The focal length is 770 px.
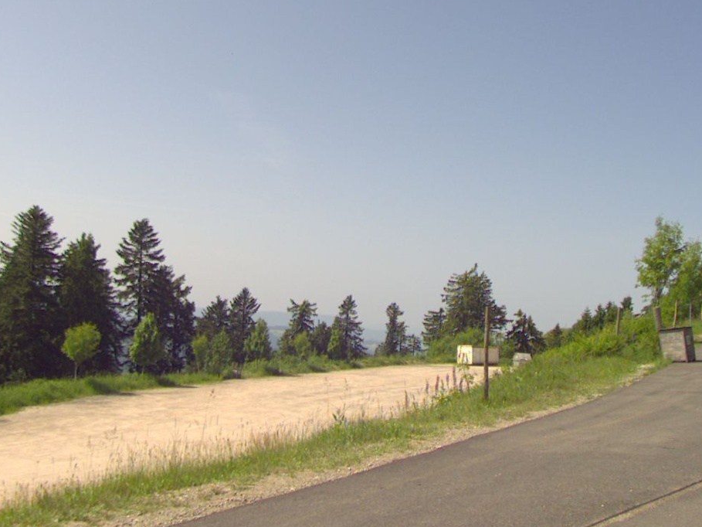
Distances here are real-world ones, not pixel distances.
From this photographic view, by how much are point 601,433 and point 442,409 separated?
319 centimetres

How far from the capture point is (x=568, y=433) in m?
9.29

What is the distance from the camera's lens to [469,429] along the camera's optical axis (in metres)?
10.2

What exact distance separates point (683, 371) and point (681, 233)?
14962mm

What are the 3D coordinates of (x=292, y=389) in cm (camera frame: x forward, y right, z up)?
(6223, -488, -994)

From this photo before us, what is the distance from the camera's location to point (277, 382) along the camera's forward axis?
67.2 meters

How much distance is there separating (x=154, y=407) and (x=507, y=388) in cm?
3697

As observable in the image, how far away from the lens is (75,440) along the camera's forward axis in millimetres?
35529

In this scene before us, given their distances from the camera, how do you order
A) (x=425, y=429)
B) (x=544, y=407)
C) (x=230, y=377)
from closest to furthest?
(x=425, y=429) < (x=544, y=407) < (x=230, y=377)

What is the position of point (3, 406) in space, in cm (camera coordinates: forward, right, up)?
(4384, -2066, -817)

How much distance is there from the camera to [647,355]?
21.7m

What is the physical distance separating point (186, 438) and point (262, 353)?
124 feet

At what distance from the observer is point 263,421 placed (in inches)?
1769

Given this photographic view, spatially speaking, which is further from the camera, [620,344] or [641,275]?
[641,275]

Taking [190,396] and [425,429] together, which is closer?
[425,429]

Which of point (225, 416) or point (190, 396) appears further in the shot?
point (190, 396)

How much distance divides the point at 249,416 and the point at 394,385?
26.2 m

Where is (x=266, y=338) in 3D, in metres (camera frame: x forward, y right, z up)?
(76.38, -8.52, -7.32)

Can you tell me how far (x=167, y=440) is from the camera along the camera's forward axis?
37.1 meters

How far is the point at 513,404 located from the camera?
506 inches

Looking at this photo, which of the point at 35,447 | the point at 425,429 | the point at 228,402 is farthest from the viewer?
the point at 228,402

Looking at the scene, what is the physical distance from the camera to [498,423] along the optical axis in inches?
425

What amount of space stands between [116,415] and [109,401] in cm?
618
